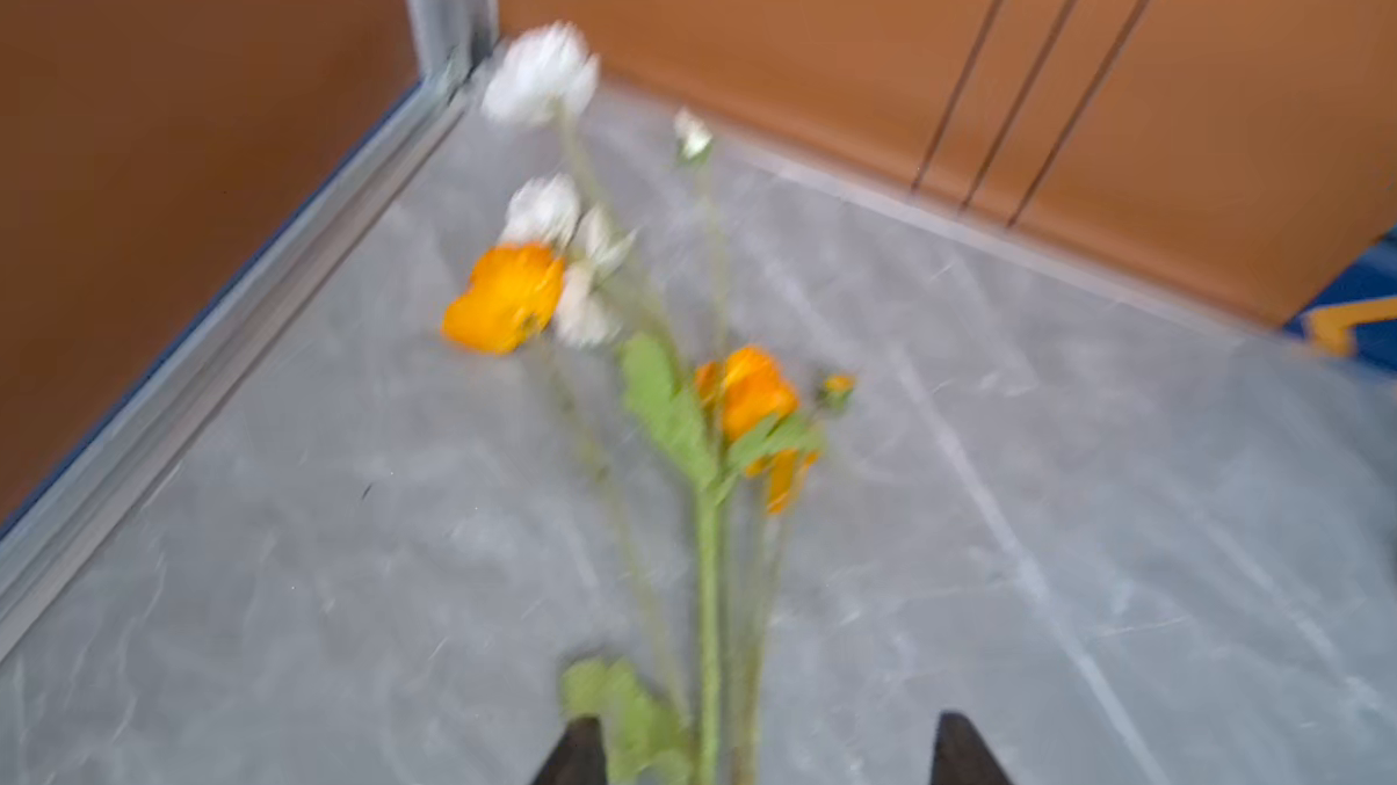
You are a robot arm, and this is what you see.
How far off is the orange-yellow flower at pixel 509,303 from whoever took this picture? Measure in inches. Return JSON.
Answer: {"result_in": 14.9}
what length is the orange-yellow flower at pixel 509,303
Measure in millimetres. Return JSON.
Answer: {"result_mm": 58}
